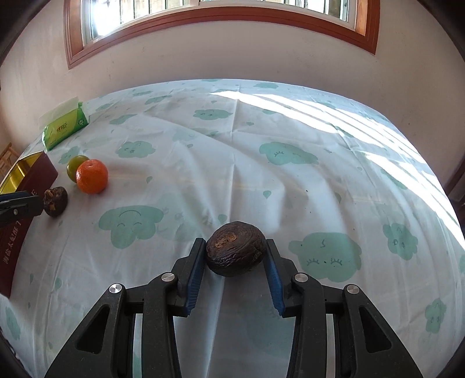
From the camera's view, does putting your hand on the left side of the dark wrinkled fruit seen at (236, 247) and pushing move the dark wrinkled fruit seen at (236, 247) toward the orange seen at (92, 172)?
No.

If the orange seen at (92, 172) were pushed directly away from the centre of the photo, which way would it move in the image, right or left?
Left.

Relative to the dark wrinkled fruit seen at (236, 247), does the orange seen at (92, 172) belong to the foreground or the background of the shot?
The background.

